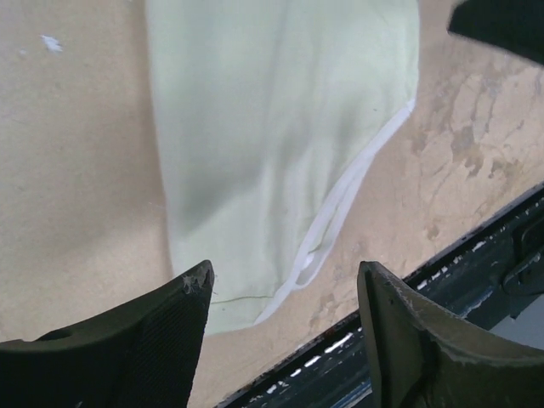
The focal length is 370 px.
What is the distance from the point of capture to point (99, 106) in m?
0.173

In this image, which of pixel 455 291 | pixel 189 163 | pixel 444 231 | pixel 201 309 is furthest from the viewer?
pixel 455 291

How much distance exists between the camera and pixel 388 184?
254 mm

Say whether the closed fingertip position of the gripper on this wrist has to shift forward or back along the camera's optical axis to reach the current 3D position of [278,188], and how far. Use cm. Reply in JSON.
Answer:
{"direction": "forward", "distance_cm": 7.1}

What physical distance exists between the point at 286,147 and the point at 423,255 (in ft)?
0.531

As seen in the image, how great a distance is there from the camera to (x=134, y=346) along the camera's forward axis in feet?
0.274

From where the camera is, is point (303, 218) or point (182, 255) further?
point (303, 218)

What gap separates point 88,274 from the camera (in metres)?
0.195

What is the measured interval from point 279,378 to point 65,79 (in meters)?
0.230

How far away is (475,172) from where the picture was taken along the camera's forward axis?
287 millimetres

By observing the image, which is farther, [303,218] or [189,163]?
[303,218]

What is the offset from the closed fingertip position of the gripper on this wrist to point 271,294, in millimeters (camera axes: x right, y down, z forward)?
(-9, 34, 96)

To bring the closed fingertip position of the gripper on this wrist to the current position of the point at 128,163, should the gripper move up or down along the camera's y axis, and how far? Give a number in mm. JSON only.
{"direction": "up", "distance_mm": 46}

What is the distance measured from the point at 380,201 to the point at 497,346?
0.634 ft

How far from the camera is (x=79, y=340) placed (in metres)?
0.073

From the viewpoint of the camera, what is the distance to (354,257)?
0.263 m

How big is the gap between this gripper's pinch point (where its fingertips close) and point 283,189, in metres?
0.081

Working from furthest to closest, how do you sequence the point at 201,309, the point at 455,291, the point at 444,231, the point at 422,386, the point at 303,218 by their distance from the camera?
the point at 455,291
the point at 444,231
the point at 303,218
the point at 201,309
the point at 422,386

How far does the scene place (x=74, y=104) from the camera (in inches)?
6.68

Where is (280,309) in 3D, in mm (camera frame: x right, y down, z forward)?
(7, 73, 252)

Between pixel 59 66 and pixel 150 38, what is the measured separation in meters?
0.039

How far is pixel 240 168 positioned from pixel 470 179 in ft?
0.649

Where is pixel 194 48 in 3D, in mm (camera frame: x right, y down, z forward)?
(-37, -74, 180)

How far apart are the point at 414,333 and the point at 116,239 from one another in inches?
6.24

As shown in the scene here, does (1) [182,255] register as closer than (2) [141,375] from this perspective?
No

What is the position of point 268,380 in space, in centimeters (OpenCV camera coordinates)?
(-0.2, 12.9, 26.7)

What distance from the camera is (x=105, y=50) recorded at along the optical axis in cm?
16.7
